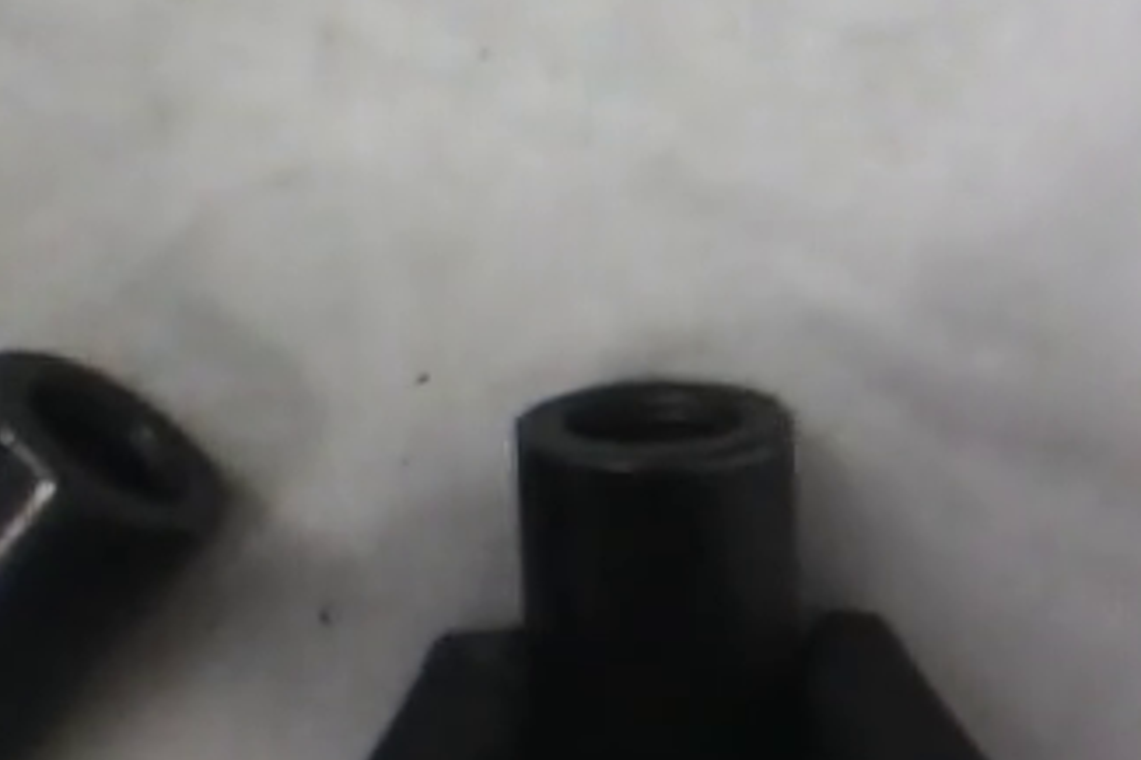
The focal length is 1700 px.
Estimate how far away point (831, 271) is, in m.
0.114
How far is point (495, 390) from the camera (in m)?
0.115
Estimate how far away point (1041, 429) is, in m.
0.116
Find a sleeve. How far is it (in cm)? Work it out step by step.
Position in the image: (659, 555)
Opposite edges: (535, 687), (790, 668)
Apparent size = √((790 − 535)² + (687 − 668)²) = 256 px
Physical size ≈ 1.6 cm
Distance from the camera = focal length × physical size / apparent size = 1700 × 1.6 / 256 = 10.6 cm
